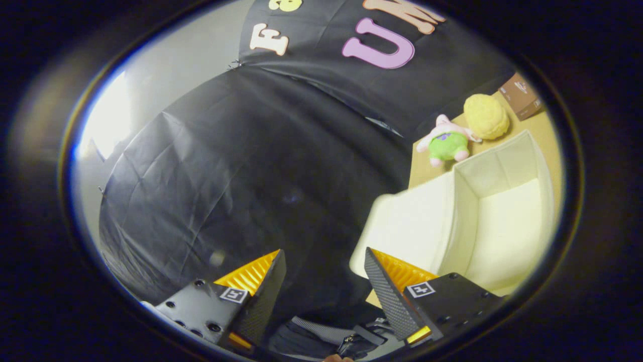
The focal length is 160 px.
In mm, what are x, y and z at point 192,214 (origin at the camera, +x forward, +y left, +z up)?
(437, 476, -112)

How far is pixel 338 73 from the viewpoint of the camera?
0.712m

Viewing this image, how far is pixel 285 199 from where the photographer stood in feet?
1.919

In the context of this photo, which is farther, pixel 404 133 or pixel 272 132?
pixel 404 133

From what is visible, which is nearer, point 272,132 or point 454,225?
point 454,225

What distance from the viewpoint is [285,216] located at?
56.7cm

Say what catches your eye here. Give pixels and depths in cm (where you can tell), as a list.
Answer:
- yellow fuzzy ball [486,116]
- black cloth wall [241,171]: 54.6 cm
- tan table [545,133]
- cream fabric storage box [497,221]
- brown cardboard box [522,95]

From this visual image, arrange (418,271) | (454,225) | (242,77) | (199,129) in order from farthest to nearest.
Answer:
(242,77) → (199,129) → (454,225) → (418,271)

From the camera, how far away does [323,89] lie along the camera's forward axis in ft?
2.669

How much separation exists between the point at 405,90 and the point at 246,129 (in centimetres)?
80.7

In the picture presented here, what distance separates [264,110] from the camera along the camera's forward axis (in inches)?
26.42

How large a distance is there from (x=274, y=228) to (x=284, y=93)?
78.8 centimetres

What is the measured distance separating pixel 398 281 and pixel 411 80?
3.014 ft

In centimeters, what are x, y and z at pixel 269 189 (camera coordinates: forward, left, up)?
(57.4, 20.4, -0.7)

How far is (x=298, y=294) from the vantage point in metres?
0.492

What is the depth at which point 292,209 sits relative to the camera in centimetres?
58.4

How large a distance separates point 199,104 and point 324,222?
0.888 meters

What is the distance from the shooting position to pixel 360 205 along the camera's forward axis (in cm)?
69.7
